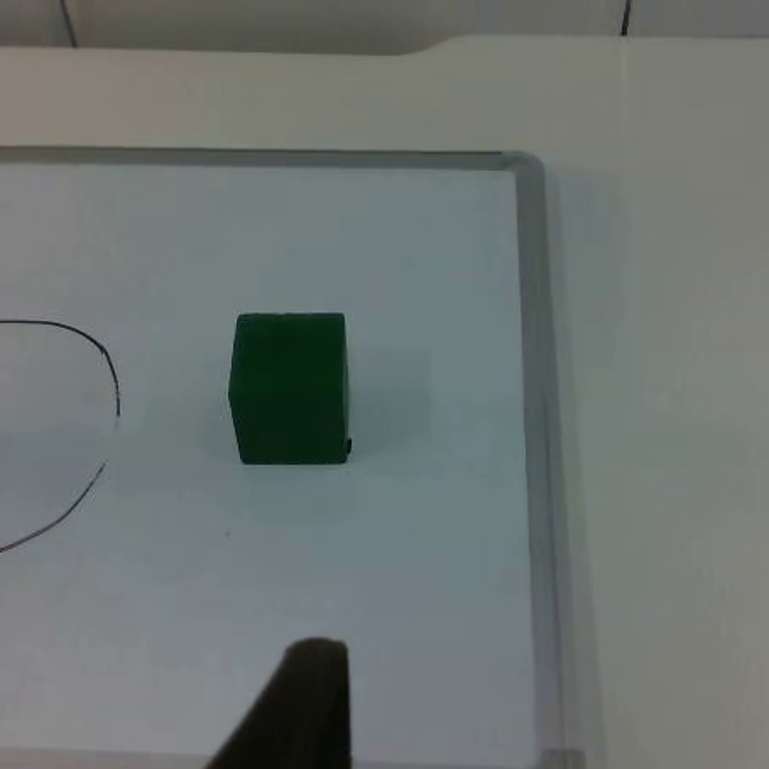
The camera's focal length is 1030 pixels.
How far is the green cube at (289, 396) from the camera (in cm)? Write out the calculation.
Actual span ≈ 6.7 cm
Endpoints: (289, 315), (289, 463)
Span in the image = 463 − 315 = 148 px
Depth = focal length × actual span / span in the image = 1030 × 6.7 / 148 = 46.6 cm
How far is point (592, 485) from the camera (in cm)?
46.1
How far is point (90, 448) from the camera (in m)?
0.479
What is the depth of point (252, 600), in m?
0.426
